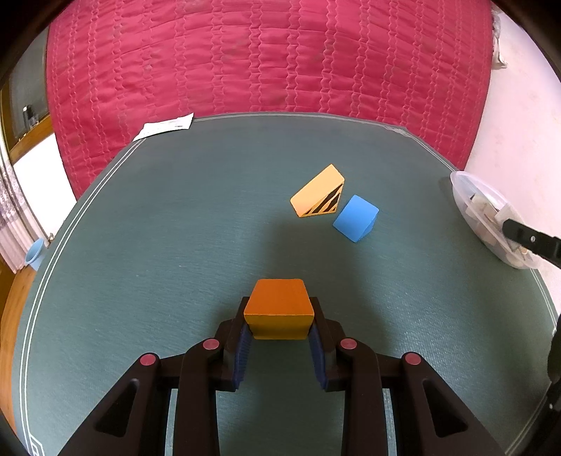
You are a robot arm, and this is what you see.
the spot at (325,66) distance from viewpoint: 43cm
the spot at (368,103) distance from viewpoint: 52cm
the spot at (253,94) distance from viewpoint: 47cm
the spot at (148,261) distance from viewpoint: 16cm
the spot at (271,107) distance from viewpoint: 51cm
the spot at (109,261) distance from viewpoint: 16cm
